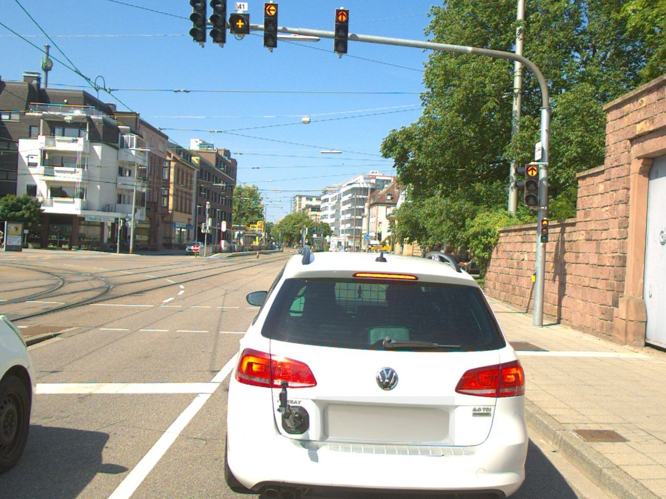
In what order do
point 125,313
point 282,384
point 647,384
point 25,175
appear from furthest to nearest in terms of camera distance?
point 25,175 > point 125,313 > point 647,384 > point 282,384

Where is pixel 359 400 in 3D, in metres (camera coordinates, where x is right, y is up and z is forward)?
(0.13, -0.70, 3.53)

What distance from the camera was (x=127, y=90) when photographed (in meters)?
20.5

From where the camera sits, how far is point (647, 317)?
11.3m

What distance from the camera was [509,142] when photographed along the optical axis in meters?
27.1

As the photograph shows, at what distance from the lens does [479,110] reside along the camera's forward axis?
24.4 metres

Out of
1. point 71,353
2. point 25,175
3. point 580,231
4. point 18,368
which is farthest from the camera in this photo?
point 25,175

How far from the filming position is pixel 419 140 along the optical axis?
2579 centimetres

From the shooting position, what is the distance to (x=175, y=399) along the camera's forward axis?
6.84 meters

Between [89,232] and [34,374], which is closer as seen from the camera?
[34,374]

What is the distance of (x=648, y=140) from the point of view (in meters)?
11.1

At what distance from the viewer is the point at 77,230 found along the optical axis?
2783 inches

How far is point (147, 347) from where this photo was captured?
1026cm

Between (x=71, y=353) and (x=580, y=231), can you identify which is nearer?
(x=71, y=353)

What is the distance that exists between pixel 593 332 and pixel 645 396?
6171 millimetres

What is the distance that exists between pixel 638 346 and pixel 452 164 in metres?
16.1

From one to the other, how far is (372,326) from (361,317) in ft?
0.37

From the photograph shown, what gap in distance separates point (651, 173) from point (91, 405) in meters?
9.20

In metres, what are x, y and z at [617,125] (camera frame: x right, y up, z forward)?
(4.90, 2.04, 12.23)

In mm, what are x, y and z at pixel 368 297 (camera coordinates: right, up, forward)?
(194, -247, 3848)

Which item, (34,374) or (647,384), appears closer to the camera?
(34,374)

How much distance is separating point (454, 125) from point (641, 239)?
14.9m

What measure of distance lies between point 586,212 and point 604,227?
114 centimetres
